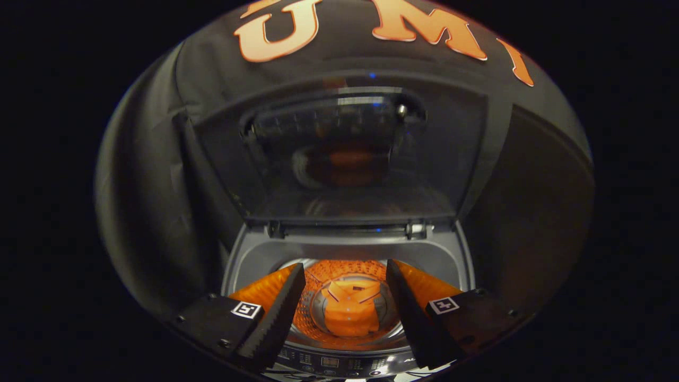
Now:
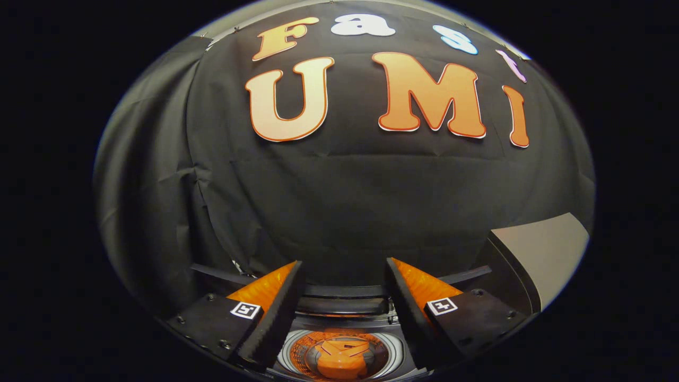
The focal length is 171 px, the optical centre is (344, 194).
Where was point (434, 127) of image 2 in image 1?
[432, 41]
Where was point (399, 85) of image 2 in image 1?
[390, 10]
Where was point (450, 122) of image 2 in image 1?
[447, 41]
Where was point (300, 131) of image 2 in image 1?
[291, 47]
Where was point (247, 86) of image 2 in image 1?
[236, 32]
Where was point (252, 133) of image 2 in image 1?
[242, 61]
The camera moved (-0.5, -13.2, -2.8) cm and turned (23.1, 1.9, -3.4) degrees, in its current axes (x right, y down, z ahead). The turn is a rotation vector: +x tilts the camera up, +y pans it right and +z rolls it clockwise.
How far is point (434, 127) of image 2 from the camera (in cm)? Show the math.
Match in image 1: (432, 41)
Lens distortion: too large to triangulate
Depth ≈ 41.6 cm
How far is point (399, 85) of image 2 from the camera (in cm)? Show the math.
Match in image 1: (390, 10)
Lens distortion: too large to triangulate
Depth ≈ 37.1 cm
